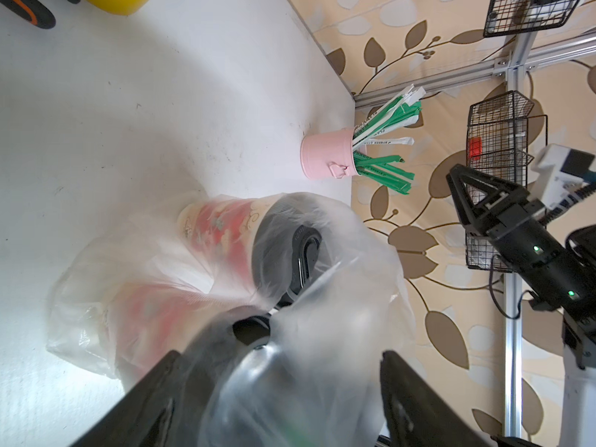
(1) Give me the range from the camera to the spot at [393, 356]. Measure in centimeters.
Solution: Around 9 centimeters.
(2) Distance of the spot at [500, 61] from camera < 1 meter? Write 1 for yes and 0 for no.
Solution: 1
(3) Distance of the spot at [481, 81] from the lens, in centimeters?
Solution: The camera is 71 centimeters from the spot at [481, 81].
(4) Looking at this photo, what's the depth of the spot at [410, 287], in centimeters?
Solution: Roughly 78 centimeters.
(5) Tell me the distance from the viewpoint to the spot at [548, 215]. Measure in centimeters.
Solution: That's 36 centimeters.
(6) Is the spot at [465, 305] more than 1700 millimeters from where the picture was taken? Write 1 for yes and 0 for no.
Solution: 0
